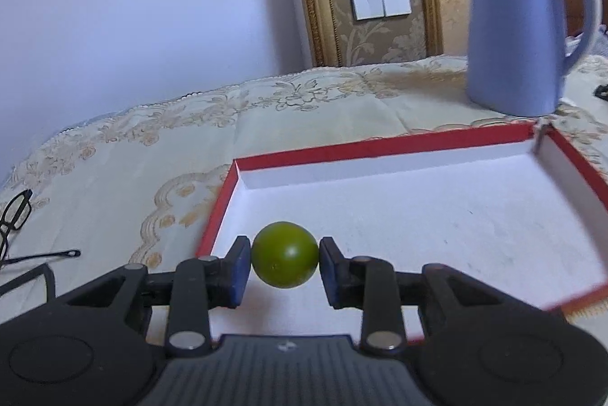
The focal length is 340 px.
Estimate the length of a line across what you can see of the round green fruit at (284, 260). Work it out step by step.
Real span ≈ 3.3 cm
Edge pixels: (284, 221), (284, 289)
Span in the image = 289 - 221 = 68 px
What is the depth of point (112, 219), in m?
0.325
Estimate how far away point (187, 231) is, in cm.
28.7
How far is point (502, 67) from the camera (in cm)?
35.2
